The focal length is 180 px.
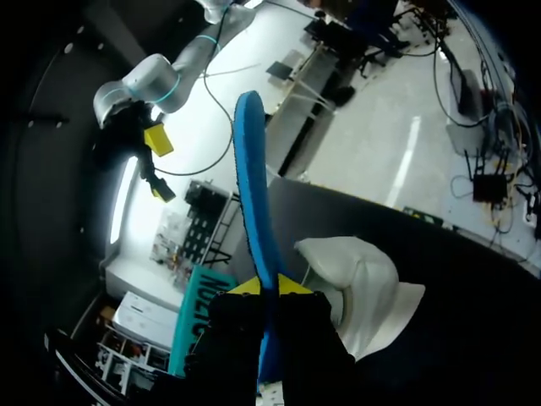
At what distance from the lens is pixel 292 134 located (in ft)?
9.449

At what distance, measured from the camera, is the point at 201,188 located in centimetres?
245.5

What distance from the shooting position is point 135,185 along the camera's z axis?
251.4 centimetres

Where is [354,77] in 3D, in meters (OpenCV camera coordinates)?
(1.313, -2.040, 2.026)

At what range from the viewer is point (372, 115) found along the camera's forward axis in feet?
4.694

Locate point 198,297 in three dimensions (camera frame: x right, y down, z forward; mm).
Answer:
(-198, 245, 415)

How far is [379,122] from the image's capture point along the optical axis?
129.9 centimetres

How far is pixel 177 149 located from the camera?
99.86 inches

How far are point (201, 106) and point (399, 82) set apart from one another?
2.807 metres

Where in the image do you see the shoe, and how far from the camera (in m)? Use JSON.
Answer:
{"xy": [363, 293], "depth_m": 0.107}

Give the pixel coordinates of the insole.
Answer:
(251,170)

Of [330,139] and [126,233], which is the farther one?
[126,233]

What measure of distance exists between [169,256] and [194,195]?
4.719ft

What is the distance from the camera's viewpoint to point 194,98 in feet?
7.814

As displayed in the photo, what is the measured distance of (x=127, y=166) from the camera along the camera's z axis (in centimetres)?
204.7

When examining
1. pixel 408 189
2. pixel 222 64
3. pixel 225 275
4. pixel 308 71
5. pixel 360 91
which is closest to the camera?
pixel 225 275

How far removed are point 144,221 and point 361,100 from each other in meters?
3.890

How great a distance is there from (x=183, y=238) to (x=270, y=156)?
2.023 meters

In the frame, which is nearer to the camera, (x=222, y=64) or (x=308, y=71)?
(x=222, y=64)
